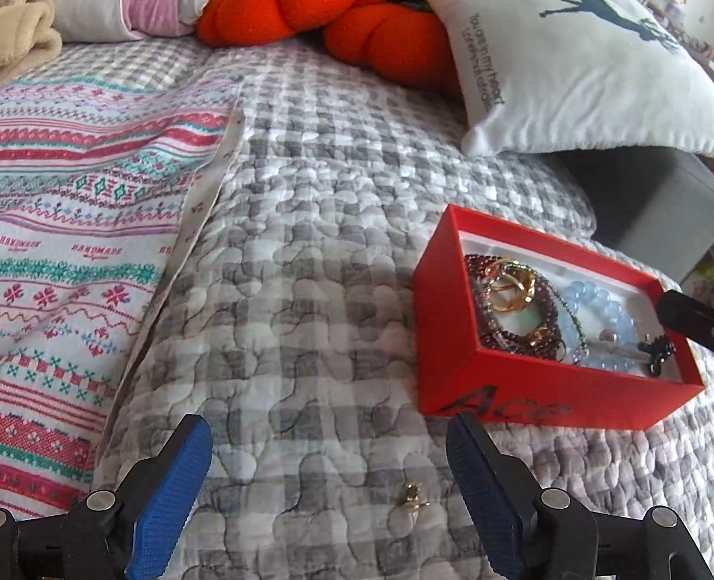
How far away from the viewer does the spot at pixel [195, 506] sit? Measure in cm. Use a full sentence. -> The z-distance from the camera to the spot at pixel [195, 506] is 13.2 centimetres.
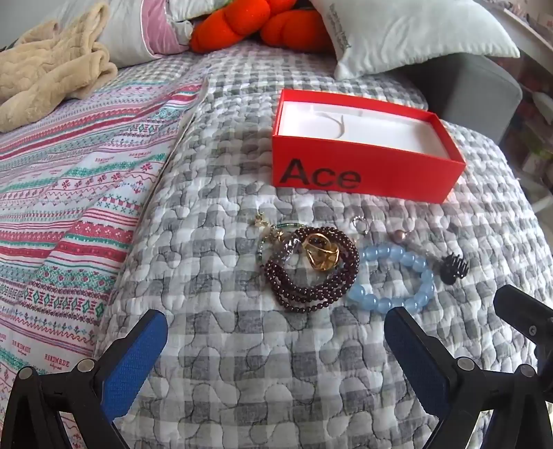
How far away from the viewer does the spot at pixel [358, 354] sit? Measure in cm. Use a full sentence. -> The z-distance from the camera to the spot at pixel [358, 354] is 15.0 centimetres.
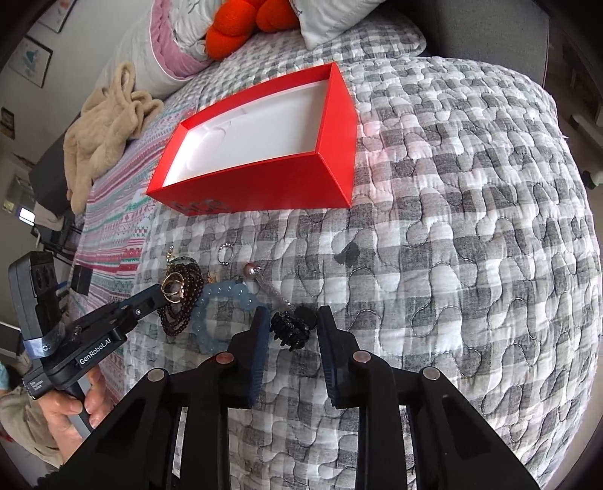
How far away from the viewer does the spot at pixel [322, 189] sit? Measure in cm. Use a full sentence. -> The z-distance from the camera to the spot at pixel [322, 189] is 13.2 centimetres.
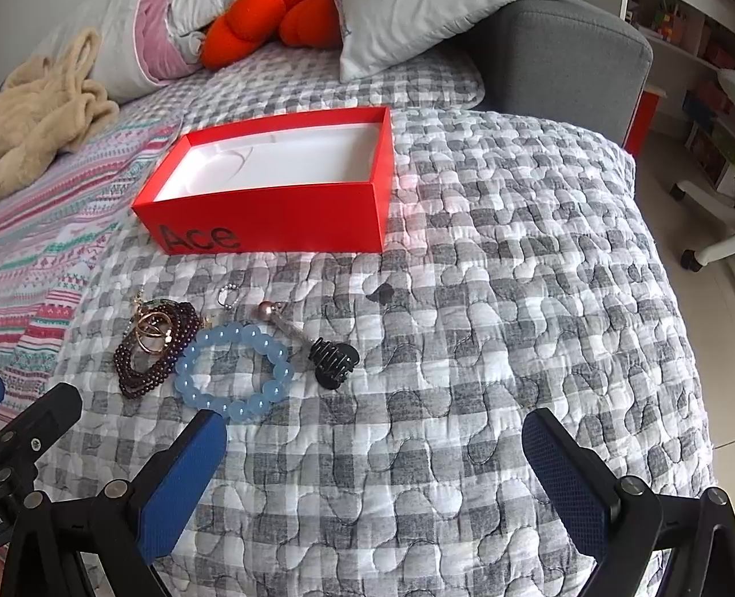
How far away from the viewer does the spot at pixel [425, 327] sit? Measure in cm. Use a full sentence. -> The z-distance from the camera to the spot at pixel [425, 327] is 19.1 centimetres.
